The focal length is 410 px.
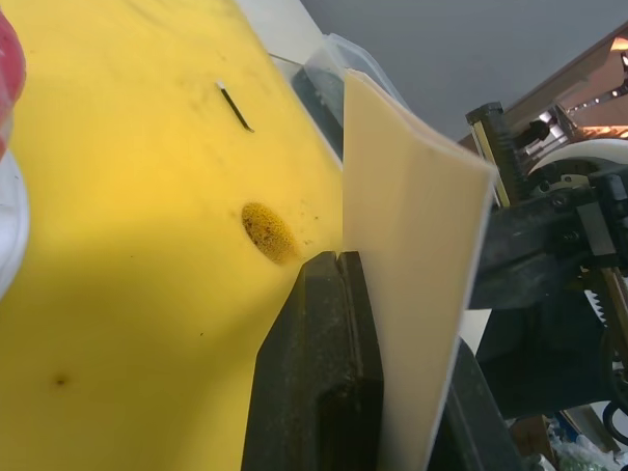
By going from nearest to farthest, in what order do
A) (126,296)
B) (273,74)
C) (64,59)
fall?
(126,296) < (64,59) < (273,74)

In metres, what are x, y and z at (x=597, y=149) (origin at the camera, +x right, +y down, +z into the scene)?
(0.112, -0.034, 0.161)

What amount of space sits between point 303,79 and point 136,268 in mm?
348

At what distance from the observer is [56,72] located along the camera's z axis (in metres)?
0.183

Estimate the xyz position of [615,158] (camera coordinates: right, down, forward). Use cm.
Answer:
(11.4, -2.9, 15.4)

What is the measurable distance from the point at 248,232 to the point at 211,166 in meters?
0.044

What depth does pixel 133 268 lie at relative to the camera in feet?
0.522

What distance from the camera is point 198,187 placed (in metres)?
0.214

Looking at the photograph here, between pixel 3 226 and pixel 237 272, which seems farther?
pixel 237 272

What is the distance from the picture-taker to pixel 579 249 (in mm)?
140

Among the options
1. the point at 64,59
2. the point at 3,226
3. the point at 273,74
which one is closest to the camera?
the point at 3,226

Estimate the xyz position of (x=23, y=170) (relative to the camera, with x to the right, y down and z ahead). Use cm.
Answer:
(-10.6, -2.4, 14.8)

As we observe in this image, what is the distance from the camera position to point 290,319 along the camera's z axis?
0.070 metres

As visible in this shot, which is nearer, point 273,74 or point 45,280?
point 45,280

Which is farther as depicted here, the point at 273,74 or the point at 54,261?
the point at 273,74

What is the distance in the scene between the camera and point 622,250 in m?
0.132

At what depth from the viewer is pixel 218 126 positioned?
0.259m

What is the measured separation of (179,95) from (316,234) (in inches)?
4.78

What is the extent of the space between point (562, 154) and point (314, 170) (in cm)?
18.9

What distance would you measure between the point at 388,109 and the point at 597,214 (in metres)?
0.111

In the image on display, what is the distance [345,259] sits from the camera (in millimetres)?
79

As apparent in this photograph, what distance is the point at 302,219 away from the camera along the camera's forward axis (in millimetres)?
273

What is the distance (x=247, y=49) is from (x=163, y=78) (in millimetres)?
143
